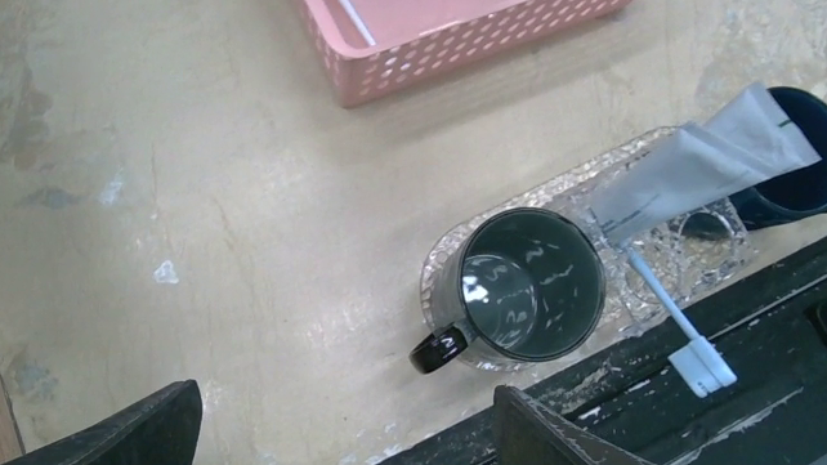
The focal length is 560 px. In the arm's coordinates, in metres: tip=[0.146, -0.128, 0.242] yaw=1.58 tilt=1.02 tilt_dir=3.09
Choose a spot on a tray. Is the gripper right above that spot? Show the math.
Tray: at (439, 28)
Where the gripper would land: (322, 396)
Error right in the image: about 0.066 m
Error up in the image: about 0.228 m
Image right, in the arm's axes = (cos(yaw), sin(yaw)) = (cos(1.58), sin(1.58)) = (-0.009, 1.000)
Image up, in the arm's axes = (-sin(yaw), cos(yaw)) = (-1.000, -0.009)
Move = error right * image right + error up * image up = 0.066 * (-0.009, 1.000) + 0.228 * (-1.000, -0.009) = (-0.229, 0.064) m
New position = tip + move = (0.146, -0.128) + (-0.229, 0.064) = (-0.083, -0.064) m
Distance to move = sqrt((-0.229)^2 + 0.064^2) = 0.238 m
Lined up (within 0.02 m)? 0.238 >= 0.02, so no
